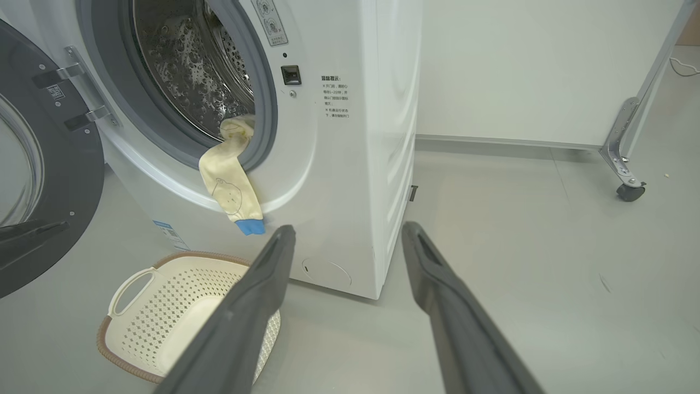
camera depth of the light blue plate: light blue plate not visible
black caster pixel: (629,186)
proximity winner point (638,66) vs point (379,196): point (379,196)
